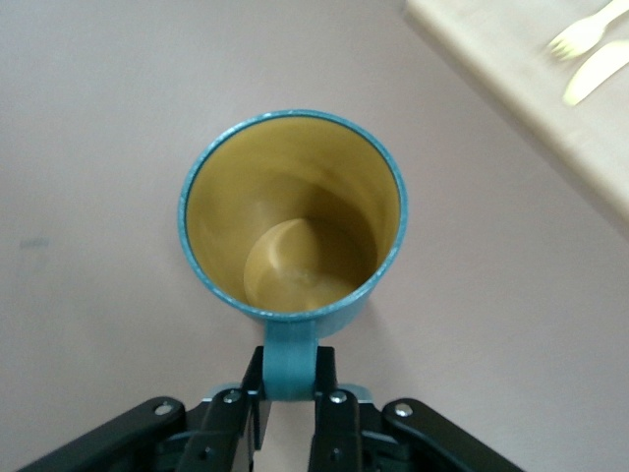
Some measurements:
I need to know: is the cup @ (293, 211) over 3 inches from the camera? True or false?
Answer:
True
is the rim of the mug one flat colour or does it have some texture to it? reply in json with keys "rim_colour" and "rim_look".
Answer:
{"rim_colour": "blue", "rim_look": "slightly speckled"}
Let me know the depth of the spot at pixel (503, 378). Report lengths in inches.
Answer:
I'd estimate 9.3 inches.
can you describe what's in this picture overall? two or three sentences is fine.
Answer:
a blue mug with a yellowish inside sits on a plain greyish surface, with black gripper jaws around its handle at the bottom of the view. in the top right corner there's a pale raised board or tray with a light-coloured fork and knife on it.
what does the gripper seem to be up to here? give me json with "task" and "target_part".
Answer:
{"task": "grasping the mug", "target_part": "handle"}
